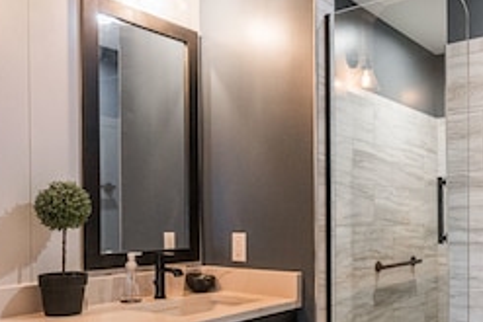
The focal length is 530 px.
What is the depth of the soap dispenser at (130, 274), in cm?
203.9
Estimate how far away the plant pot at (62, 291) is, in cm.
175.9
